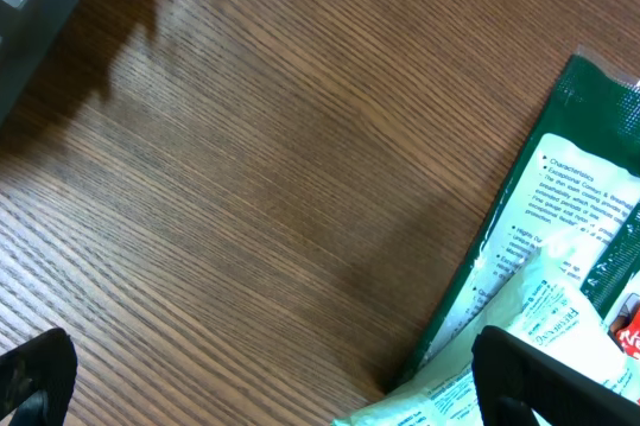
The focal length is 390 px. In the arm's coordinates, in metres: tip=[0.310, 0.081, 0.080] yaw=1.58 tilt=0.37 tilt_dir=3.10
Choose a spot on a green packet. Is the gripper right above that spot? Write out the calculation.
Green packet: at (575, 189)
Spot straight below the gripper: (270, 266)
Offset right in the picture ≈ 0.139 m
Offset up in the picture ≈ 0.040 m
Picture right, in the arm's axes = (cos(yaw), sin(yaw)) = (cos(1.58), sin(1.58)) = (-0.009, 1.000)
Picture up, in the arm's axes = (-sin(yaw), cos(yaw)) = (-1.000, -0.009)
Move = offset right × picture right + offset up × picture up = 0.139 × (-0.009, 1.000) + 0.040 × (-1.000, -0.009) = (-0.041, 0.139) m
Goal = tip + move = (0.310, 0.081) + (-0.041, 0.139) = (0.269, 0.220) m
Length of the move = √((-0.041)² + 0.139²) = 0.145 m
Lined up (within 0.02 m)? 0.145 ≥ 0.02, so no
